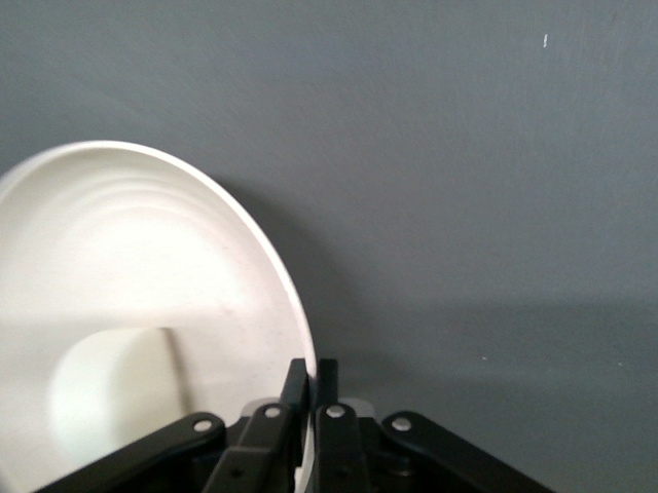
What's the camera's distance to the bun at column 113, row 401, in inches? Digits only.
7.6
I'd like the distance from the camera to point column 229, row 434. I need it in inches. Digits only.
4.5
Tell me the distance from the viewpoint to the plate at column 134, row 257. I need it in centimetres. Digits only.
19.0
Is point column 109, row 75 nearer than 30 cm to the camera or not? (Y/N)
Y
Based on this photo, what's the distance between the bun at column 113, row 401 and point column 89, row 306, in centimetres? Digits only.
4.8
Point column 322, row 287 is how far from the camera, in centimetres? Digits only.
20.8
